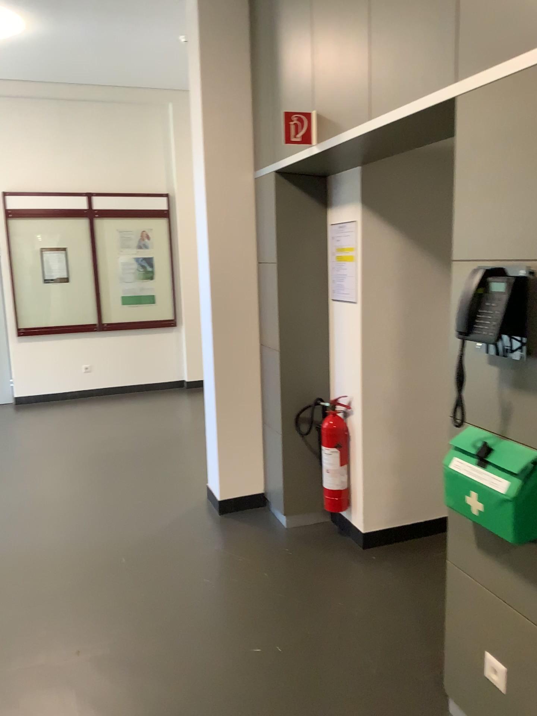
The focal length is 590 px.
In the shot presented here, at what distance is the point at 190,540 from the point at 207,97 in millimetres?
2569

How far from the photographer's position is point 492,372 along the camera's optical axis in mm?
1733

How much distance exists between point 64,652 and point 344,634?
118 cm

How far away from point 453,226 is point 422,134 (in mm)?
670

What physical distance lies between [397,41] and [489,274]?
3.31 feet

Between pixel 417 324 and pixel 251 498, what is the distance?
1542mm

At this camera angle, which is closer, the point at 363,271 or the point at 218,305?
the point at 363,271

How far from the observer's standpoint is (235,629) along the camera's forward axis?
103 inches

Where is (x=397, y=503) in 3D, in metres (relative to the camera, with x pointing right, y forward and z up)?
(0.73, 3.35, -0.86)

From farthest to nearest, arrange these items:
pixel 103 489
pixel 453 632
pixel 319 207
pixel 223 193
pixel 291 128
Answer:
pixel 103 489, pixel 223 193, pixel 319 207, pixel 291 128, pixel 453 632

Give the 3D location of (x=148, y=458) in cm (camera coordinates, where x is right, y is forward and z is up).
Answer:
(-97, 483, -88)

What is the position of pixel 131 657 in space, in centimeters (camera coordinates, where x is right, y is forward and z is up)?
(-56, 244, -126)

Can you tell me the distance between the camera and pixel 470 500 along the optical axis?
5.57ft

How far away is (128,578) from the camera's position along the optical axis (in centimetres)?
303

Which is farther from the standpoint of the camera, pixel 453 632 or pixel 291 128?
pixel 291 128

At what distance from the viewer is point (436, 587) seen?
2889mm

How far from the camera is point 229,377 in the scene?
12.3ft

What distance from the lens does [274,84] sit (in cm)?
320

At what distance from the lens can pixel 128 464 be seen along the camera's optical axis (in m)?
4.71

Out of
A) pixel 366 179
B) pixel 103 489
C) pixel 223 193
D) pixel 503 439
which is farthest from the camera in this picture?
pixel 103 489

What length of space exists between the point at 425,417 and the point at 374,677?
1.44 meters

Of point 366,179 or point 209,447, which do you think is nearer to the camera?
point 366,179

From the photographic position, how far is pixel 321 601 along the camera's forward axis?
2.81m
